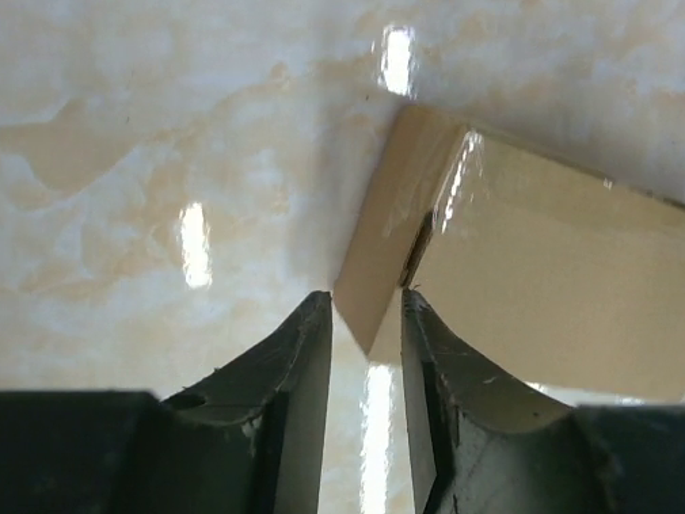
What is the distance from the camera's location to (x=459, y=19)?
0.205 m

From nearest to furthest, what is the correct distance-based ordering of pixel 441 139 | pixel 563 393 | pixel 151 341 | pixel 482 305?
1. pixel 441 139
2. pixel 482 305
3. pixel 151 341
4. pixel 563 393

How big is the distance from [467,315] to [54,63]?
167 mm

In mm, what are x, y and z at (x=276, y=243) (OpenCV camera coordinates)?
(-28, -6, 223)

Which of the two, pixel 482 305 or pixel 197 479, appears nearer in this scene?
pixel 197 479

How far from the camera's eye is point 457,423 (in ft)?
0.205

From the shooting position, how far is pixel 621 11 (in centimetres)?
22.3

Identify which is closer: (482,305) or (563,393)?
(482,305)

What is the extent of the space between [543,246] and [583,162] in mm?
81

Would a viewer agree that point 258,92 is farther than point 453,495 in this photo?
Yes

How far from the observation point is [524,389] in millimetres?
80

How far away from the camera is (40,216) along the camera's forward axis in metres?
0.193

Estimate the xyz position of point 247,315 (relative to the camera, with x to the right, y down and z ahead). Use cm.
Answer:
(-4.1, 2.5, 23.4)

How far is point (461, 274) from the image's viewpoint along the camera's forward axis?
0.621ft

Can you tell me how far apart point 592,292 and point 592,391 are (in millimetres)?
53

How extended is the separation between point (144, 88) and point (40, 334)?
105mm

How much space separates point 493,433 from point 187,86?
0.578ft

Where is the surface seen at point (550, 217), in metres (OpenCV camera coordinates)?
(0.076, -0.014, 0.191)

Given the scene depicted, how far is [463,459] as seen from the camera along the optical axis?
0.181 feet

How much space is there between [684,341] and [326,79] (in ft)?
0.664

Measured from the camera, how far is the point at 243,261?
22.2 cm

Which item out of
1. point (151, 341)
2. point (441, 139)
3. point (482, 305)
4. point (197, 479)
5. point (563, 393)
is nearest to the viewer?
point (197, 479)

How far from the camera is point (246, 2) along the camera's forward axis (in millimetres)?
182
